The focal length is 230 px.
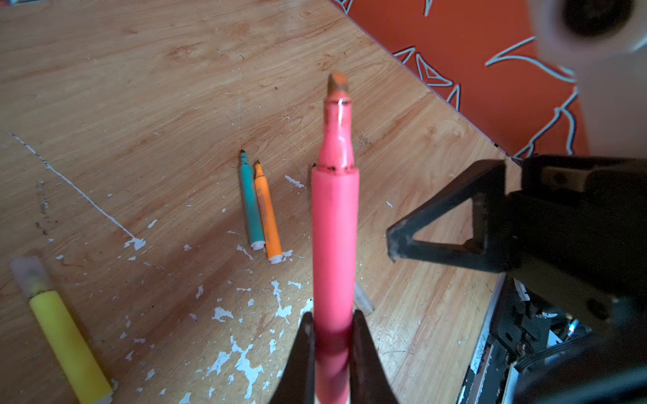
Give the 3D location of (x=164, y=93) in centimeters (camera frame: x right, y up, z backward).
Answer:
(-22.1, 12.7, -30.4)

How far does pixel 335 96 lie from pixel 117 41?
43.2cm

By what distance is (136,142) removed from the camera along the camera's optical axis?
0.267 meters

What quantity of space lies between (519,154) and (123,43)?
0.764m

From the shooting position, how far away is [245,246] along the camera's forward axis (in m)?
0.251

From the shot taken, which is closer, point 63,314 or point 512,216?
point 512,216

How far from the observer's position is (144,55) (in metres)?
0.322

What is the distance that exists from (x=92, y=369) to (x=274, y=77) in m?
0.376

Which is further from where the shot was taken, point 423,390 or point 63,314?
point 423,390

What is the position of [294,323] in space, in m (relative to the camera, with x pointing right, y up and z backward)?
(-0.036, -0.124, -0.233)

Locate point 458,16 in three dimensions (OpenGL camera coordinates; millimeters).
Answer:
(262, 337, -459)

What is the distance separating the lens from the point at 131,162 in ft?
0.840

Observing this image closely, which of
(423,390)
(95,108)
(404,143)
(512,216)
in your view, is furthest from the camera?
(404,143)

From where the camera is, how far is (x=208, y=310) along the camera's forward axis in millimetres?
218

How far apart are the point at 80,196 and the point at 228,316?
7.39 inches

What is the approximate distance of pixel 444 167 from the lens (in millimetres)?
394

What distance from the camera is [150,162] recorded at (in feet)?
0.857

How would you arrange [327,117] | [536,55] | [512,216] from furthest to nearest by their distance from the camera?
[536,55] > [512,216] > [327,117]

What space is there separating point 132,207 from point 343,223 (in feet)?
0.884

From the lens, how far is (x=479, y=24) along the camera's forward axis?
0.446 metres

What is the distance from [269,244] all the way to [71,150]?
0.233 meters

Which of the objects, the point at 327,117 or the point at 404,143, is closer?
the point at 327,117

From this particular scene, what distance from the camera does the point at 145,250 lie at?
224mm
